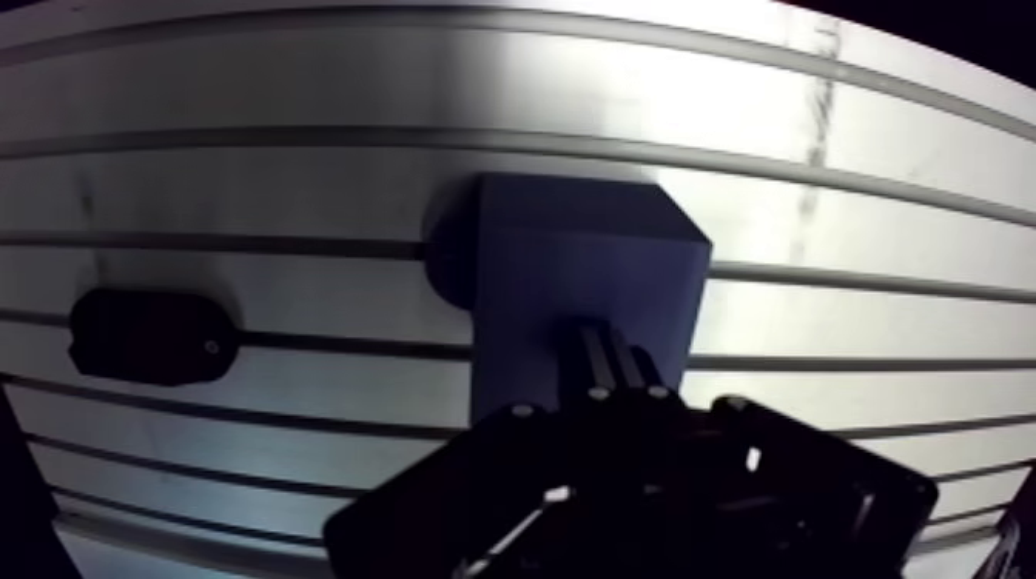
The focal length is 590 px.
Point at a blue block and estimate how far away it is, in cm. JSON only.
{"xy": [595, 251], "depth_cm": 17.9}
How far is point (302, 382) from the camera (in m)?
0.286
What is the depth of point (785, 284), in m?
0.261
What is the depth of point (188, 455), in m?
0.310
